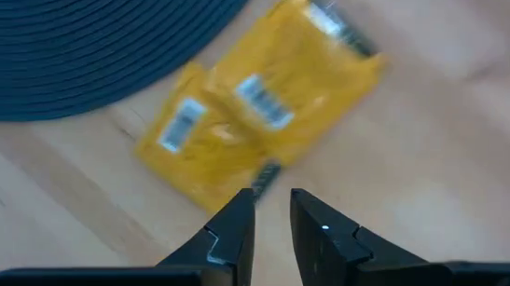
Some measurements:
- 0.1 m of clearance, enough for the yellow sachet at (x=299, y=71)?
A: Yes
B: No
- A: Yes
